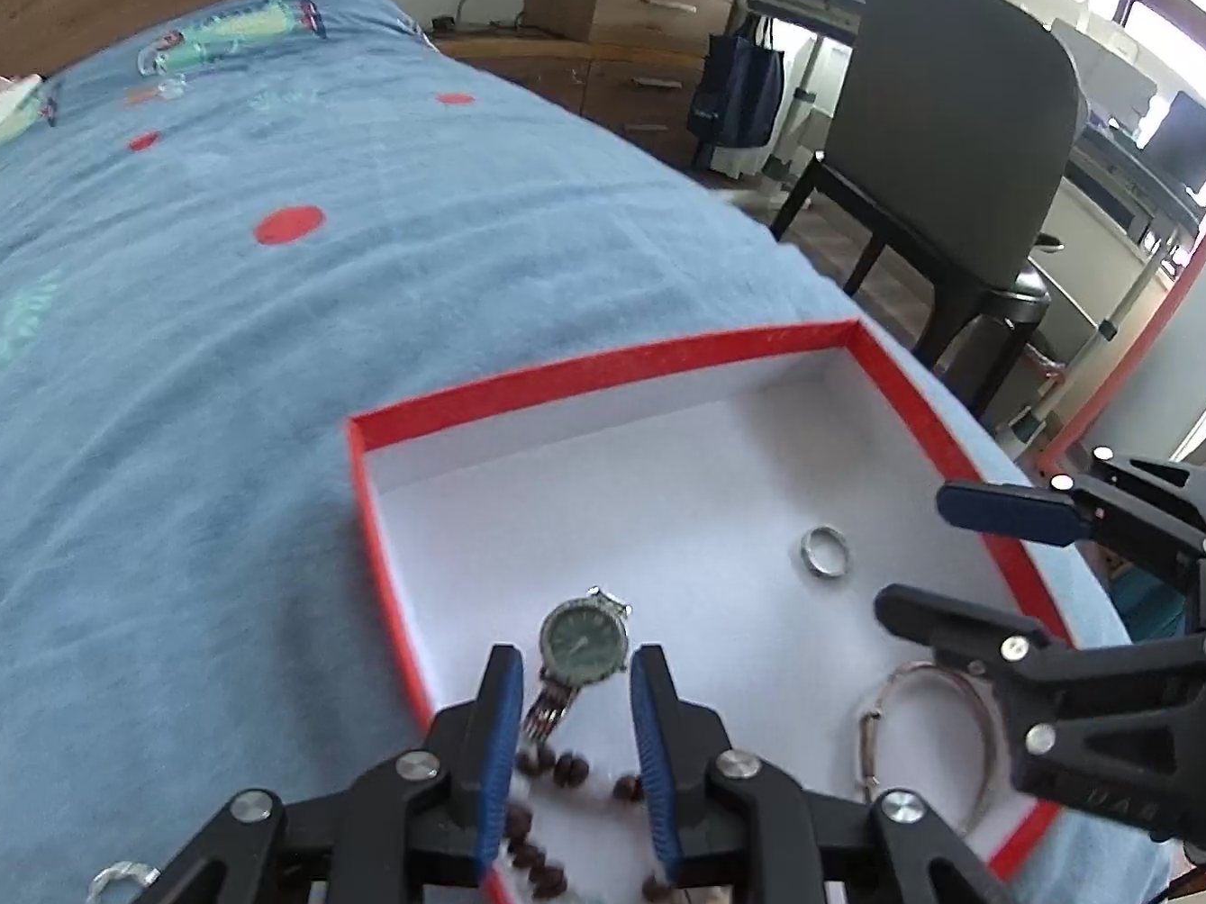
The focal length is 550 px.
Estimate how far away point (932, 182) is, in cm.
58.7
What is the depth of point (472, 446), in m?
0.174
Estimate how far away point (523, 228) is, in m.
0.268
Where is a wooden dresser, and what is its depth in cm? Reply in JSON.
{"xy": [652, 62], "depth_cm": 115.7}
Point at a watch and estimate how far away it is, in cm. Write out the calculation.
Location: (582, 635)
Edges: (541, 660), (614, 673)
Apparent span = sqrt((614 - 541)^2 + (673 - 660)^2) = 74 px
Real span ≈ 1.9 cm
Depth = focal length * real span / apparent span = 550 * 1.9 / 74 = 14.1 cm
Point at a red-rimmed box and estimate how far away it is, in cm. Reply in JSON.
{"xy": [672, 473], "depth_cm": 19.5}
